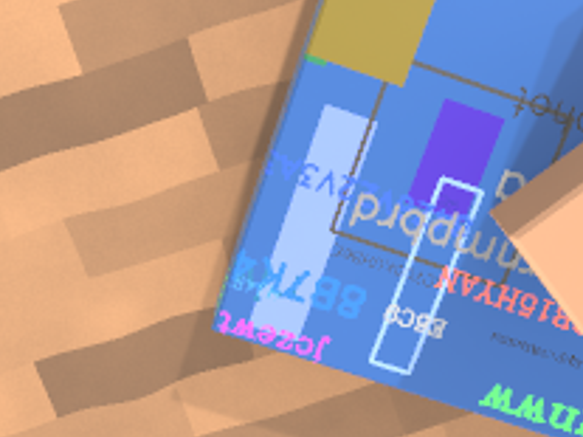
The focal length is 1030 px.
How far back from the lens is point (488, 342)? ~25.3 cm.
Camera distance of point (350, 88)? ~23.8 cm.
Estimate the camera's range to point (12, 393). ~28.0 cm.
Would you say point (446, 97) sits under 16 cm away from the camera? No.
